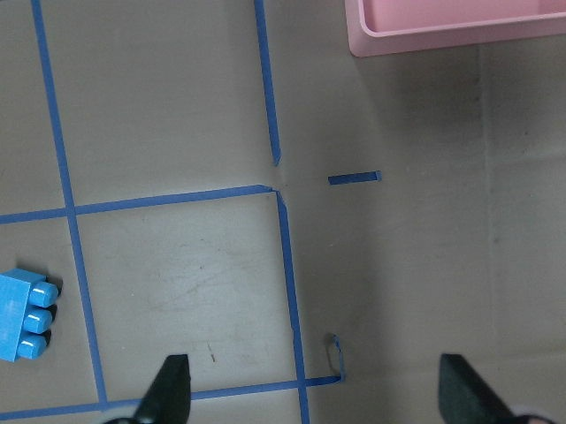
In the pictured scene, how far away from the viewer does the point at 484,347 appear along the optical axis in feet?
1.627

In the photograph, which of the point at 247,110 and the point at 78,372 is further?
the point at 78,372

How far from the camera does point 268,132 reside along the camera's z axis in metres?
0.465

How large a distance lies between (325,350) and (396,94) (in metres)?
0.310

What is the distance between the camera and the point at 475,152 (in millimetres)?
470

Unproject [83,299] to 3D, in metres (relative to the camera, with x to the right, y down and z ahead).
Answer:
(-0.238, 0.101, 0.484)

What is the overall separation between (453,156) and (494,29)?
0.138 m

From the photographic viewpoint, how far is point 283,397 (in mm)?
500

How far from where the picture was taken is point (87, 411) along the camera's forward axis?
0.499 metres

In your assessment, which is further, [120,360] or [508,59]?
[120,360]

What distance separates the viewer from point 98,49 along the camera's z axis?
45.2cm

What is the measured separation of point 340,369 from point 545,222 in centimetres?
29.8

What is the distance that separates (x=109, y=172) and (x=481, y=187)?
0.428 metres

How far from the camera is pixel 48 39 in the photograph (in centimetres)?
45.0

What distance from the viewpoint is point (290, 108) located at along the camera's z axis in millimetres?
462

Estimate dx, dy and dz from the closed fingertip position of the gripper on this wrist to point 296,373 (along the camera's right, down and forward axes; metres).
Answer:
(0.001, 0.136, 0.336)

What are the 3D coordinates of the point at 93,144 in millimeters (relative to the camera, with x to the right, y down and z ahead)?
(-217, -78, 464)

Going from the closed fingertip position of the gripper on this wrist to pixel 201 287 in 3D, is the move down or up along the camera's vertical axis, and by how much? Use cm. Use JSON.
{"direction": "down", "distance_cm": 3.0}

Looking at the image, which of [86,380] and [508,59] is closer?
[508,59]

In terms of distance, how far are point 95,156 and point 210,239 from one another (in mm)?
160

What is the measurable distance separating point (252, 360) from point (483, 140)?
1.225 feet

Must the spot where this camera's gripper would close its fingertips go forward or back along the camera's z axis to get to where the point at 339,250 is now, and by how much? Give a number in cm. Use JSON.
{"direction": "forward", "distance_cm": 32.1}

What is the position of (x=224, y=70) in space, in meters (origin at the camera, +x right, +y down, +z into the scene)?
(-0.068, -0.160, 0.457)

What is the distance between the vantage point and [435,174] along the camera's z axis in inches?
18.60

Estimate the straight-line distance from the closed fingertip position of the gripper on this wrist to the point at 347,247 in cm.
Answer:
32.6
